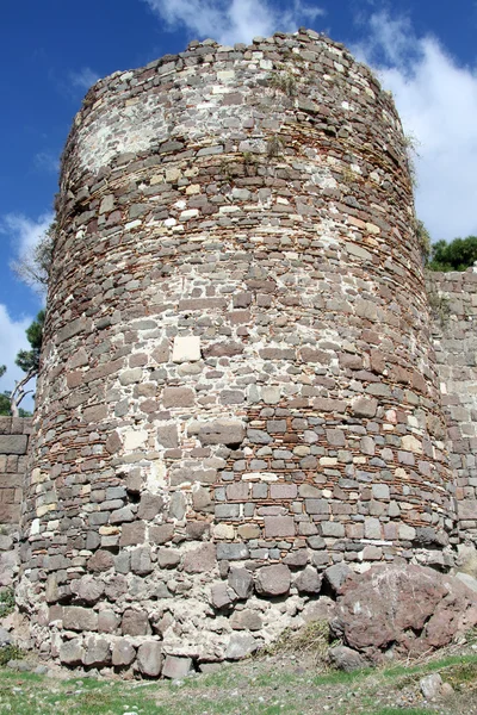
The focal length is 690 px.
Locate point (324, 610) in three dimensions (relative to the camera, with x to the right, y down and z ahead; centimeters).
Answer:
(85, 250, 683)

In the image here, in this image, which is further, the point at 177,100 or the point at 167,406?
the point at 177,100

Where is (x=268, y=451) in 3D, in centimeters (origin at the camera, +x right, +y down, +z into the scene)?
(32, 100, 738)

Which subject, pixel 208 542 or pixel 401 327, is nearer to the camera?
pixel 208 542

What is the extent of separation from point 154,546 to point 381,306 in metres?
4.03

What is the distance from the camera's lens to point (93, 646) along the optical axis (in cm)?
697

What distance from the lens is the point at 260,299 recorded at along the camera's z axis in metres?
8.04

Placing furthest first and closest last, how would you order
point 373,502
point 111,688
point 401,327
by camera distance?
1. point 401,327
2. point 373,502
3. point 111,688

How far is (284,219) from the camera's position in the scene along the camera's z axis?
8.51 meters

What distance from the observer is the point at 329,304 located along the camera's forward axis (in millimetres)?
8234

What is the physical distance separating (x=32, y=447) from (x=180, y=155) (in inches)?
170

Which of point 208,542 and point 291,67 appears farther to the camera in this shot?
point 291,67

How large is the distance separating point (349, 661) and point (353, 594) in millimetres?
653

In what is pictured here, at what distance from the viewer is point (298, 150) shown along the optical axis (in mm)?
8977

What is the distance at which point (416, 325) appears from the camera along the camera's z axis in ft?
30.4

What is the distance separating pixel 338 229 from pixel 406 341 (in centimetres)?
168

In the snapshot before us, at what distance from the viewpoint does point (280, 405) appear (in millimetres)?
7574

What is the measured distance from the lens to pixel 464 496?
1004cm

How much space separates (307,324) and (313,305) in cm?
27

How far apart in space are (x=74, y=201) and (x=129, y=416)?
144 inches

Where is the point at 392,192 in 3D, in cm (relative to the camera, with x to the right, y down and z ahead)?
(218, -233, 978)

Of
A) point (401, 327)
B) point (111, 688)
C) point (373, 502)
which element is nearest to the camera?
point (111, 688)

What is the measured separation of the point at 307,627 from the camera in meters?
6.67
